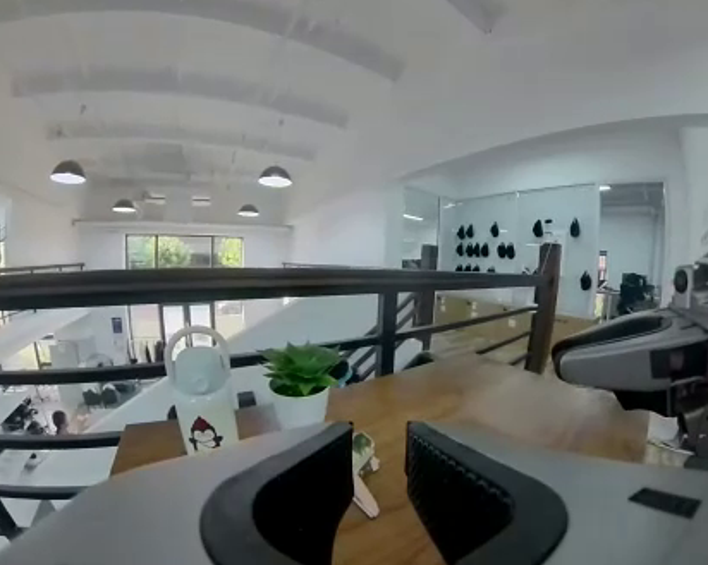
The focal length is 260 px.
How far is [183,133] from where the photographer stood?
4019 mm

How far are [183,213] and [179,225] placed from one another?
0.292 m

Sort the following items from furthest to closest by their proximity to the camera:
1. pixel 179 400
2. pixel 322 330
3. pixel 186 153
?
pixel 186 153 > pixel 322 330 > pixel 179 400

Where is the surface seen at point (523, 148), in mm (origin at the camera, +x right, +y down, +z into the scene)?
(1589, -1316, 2046)

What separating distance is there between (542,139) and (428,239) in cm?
302.5

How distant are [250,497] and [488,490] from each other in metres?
0.063

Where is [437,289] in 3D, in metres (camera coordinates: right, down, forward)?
(0.333, 0.027, 1.005)

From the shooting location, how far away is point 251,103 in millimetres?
3633

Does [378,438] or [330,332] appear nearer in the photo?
[378,438]

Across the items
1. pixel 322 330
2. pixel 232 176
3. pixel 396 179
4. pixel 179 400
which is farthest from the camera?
pixel 232 176

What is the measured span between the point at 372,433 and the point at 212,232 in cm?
637.4

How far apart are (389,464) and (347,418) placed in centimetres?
15.0

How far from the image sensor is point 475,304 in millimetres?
3927

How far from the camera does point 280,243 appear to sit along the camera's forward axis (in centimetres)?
620.6

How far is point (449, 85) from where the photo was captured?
247.4cm

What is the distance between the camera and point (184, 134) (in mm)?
4045

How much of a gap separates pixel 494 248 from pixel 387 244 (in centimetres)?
193.1

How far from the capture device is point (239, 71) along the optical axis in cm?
298.0

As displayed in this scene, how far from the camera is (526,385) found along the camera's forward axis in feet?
1.963

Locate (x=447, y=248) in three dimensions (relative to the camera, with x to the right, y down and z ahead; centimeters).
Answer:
(184.4, -69.5, 492.0)

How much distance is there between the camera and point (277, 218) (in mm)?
6237

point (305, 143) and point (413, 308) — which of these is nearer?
point (413, 308)

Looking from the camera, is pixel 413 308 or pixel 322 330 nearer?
pixel 322 330
